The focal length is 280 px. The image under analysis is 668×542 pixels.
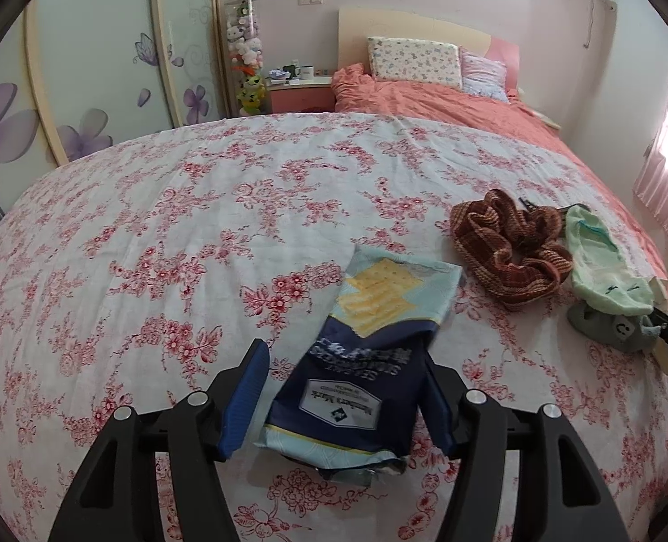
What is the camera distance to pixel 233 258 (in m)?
0.163

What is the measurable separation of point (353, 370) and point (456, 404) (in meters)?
0.042

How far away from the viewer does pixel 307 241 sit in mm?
172

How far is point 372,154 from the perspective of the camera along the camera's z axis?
25.0 cm

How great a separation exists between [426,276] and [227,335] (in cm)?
10.4

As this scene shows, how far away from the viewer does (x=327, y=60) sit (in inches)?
64.37

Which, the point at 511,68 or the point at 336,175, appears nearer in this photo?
the point at 336,175

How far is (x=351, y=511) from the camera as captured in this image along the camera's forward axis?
7.9 centimetres

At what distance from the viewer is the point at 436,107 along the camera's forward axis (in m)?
1.191

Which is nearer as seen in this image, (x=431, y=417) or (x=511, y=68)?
(x=431, y=417)

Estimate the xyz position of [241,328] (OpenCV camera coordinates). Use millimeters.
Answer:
(-47, 29, 133)

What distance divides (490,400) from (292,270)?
0.121 metres

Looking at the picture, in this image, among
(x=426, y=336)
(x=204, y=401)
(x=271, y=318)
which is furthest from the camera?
(x=271, y=318)

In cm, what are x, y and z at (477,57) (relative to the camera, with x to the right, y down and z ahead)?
(107.7, -164.1, 141.7)

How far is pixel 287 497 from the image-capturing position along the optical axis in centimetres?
8.2

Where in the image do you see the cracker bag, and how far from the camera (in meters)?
(367, 364), 0.101 meters

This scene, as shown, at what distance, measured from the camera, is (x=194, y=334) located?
12.9 cm

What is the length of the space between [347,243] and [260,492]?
0.144m
